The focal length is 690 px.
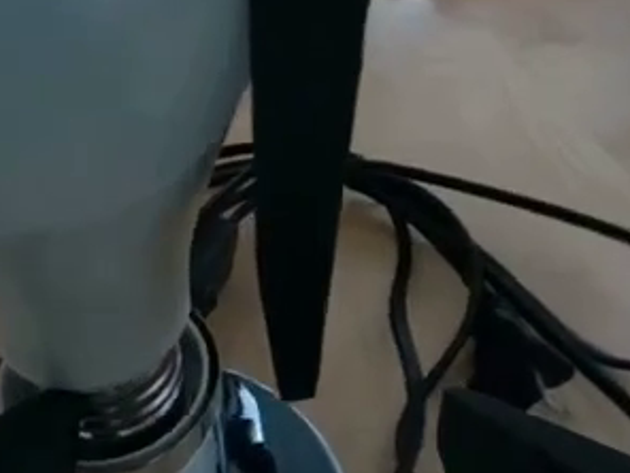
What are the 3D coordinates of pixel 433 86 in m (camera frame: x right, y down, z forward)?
(0.053, -0.069, 0.344)

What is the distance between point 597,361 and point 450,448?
0.426ft

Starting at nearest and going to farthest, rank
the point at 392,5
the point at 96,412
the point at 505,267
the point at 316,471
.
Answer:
the point at 96,412
the point at 316,471
the point at 505,267
the point at 392,5

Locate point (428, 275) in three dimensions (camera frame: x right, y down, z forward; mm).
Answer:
(38, 14, 248)

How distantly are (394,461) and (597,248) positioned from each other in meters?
0.119

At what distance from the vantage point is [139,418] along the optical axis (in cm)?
11.3

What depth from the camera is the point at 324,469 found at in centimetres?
17.8

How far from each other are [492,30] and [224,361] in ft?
0.827

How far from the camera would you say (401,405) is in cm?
20.7

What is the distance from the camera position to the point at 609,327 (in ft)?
0.778

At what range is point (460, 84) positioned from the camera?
34.6 centimetres

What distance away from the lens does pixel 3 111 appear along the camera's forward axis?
0.058 meters

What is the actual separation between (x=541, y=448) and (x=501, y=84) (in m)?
0.283

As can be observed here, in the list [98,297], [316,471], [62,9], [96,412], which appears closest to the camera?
[62,9]

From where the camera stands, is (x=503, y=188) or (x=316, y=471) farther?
(x=503, y=188)

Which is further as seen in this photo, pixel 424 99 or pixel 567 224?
pixel 424 99

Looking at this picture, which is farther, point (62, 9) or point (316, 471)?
point (316, 471)

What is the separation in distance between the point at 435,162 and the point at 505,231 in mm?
45

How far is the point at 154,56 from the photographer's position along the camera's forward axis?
0.202ft

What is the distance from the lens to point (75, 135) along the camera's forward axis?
0.198 feet

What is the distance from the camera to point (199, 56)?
65 millimetres

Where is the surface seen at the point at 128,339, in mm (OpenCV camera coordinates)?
(-26, 14, 95)
